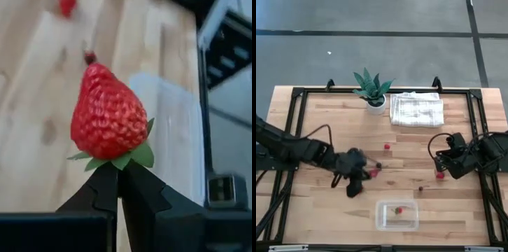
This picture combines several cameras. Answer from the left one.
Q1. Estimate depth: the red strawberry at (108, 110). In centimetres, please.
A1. 8.8 centimetres.

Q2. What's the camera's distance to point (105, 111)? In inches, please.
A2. 3.5 inches.

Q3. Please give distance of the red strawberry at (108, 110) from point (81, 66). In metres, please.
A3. 0.283 metres.

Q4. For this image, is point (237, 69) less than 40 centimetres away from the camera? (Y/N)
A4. N.

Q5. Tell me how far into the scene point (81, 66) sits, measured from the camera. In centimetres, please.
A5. 35.0 centimetres.

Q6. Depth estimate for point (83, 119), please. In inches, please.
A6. 3.6 inches.

